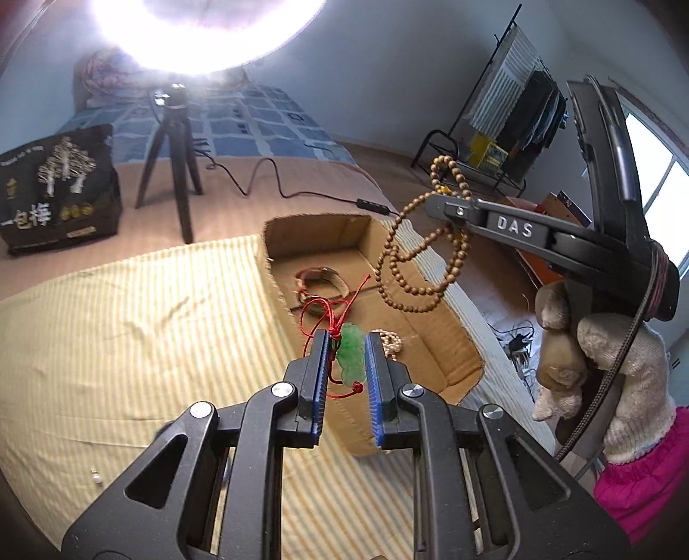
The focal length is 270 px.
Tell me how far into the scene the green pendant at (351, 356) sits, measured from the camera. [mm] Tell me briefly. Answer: Somewhere near 123 mm.
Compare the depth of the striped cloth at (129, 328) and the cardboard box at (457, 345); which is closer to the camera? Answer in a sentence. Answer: That would be the striped cloth.
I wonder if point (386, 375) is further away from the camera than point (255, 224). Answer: No.
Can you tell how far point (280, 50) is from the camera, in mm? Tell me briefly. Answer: Around 1077 mm.
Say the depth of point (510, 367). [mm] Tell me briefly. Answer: Somewhere near 368 mm.
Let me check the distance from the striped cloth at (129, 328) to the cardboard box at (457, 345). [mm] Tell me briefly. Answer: 364 mm
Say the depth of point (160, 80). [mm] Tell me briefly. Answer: 181 mm, roughly.
